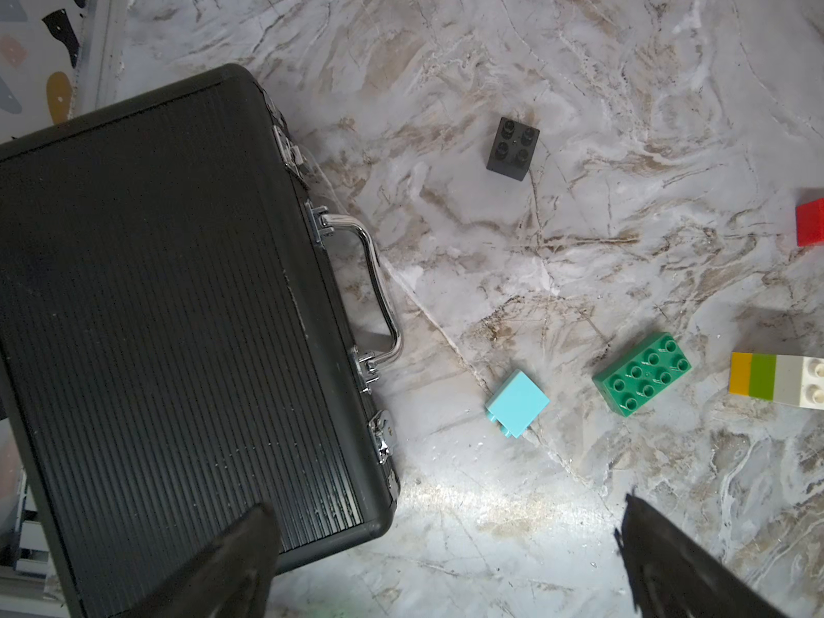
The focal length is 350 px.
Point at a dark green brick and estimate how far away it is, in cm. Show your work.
Location: (643, 372)
Edges: (605, 400), (679, 346)
Size in the image = √((679 − 605)² + (400 − 346)²) = 92 px
True size ≈ 6.8 cm
Depth = focal length × true size / size in the image = 350 × 6.8 / 92 = 25.9 cm
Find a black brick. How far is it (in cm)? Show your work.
Location: (513, 148)
Edges: (492, 143), (532, 155)
Size in the image = √((532 − 492)² + (155 − 143)²) = 42 px
True size ≈ 3.2 cm
Depth = focal length × true size / size in the image = 350 × 3.2 / 42 = 26.7 cm
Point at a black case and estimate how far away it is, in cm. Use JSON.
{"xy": [147, 321], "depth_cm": 21.5}
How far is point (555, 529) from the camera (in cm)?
28.0
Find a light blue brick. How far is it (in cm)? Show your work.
Location: (517, 402)
Edges: (499, 423), (534, 383)
Size in the image = √((534 − 499)² + (423 − 383)²) = 53 px
True size ≈ 3.9 cm
Depth = focal length × true size / size in the image = 350 × 3.9 / 53 = 25.8 cm
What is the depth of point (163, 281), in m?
0.215
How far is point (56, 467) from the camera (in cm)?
20.8
